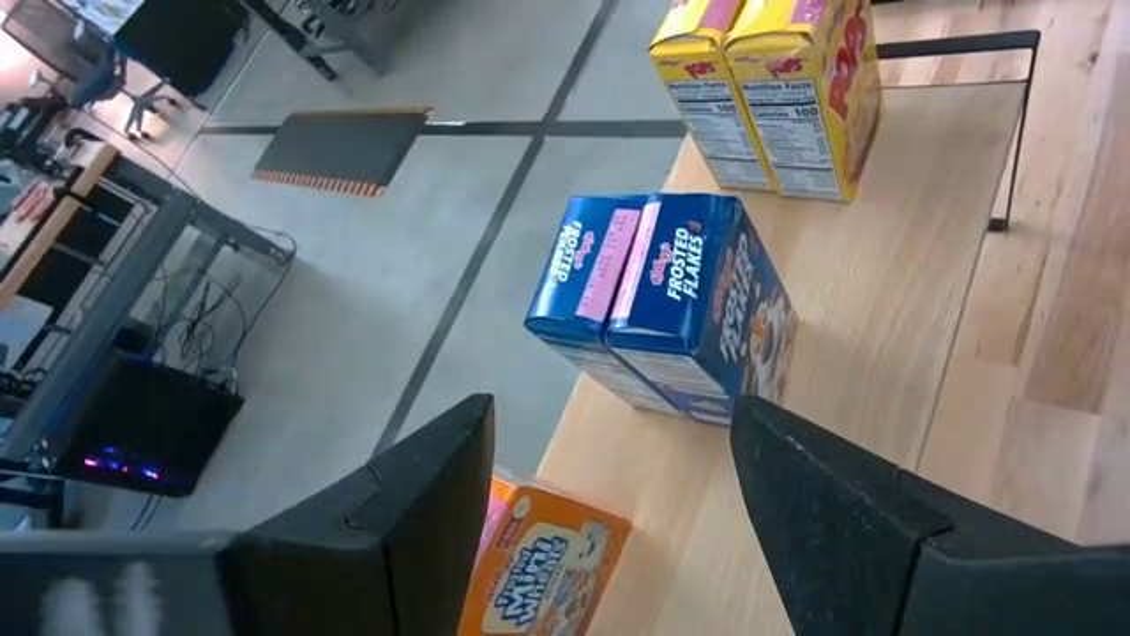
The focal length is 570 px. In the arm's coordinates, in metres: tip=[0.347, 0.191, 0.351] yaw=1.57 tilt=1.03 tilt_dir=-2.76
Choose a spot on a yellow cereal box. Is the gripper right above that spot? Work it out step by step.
Yellow cereal box: pixel (802, 60)
Going straight down, the gripper lands at: (834, 575)
Error right in the image ≈ 0.054 m, after correcting for the viewing angle (in raw pixels, the point is left of the landing spot)
Error up in the image ≈ 0.193 m
Image right, in the arm's axes = (cos(yaw), sin(yaw)) = (cos(1.57), sin(1.57)) = (0.001, 1.000)
Image up, in the arm's axes = (-sin(yaw), cos(yaw)) = (-1.000, 0.001)
Move = error right × image right + error up × image up = 0.054 × (0.001, 1.000) + 0.193 × (-1.000, 0.001) = (-0.193, 0.054) m
Target = tip + move = (0.347, 0.191) + (-0.193, 0.054) = (0.154, 0.245) m
Length of the move = √((-0.193)² + 0.054²) = 0.200 m
Lined up (within 0.02 m)? 0.200 ≥ 0.02, so no
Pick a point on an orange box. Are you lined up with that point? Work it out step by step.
Orange box: pixel (551, 545)
Going straight down, the gripper lands at: (834, 575)
Error right in the image ≈ -0.103 m
Error up in the image ≈ 0.011 m
Image right, in the arm's axes = (cos(yaw), sin(yaw)) = (cos(1.57), sin(1.57)) = (0.001, 1.000)
Image up, in the arm's axes = (-sin(yaw), cos(yaw)) = (-1.000, 0.001)
Move = error right × image right + error up × image up = -0.103 × (0.001, 1.000) + 0.011 × (-1.000, 0.001) = (-0.011, -0.103) m
Target = tip + move = (0.347, 0.191) + (-0.011, -0.103) = (0.336, 0.088) m
Length of the move = √((-0.011)² + (-0.103)²) = 0.104 m
Lined up (within 0.02 m)? 0.104 ≥ 0.02, so no
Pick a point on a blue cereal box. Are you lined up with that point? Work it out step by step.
Blue cereal box: pixel (700, 333)
Going straight down, the gripper lands at: (834, 575)
Error right in the image ≈ -0.010 m
Error up in the image ≈ 0.070 m
Image right, in the arm's axes = (cos(yaw), sin(yaw)) = (cos(1.57), sin(1.57)) = (0.001, 1.000)
Image up, in the arm's axes = (-sin(yaw), cos(yaw)) = (-1.000, 0.001)
Move = error right × image right + error up × image up = -0.010 × (0.001, 1.000) + 0.070 × (-1.000, 0.001) = (-0.070, -0.010) m
Target = tip + move = (0.347, 0.191) + (-0.070, -0.010) = (0.277, 0.181) m
Length of the move = √((-0.070)² + (-0.010)²) = 0.071 m
Lined up (within 0.02 m)? 0.071 ≥ 0.02, so no
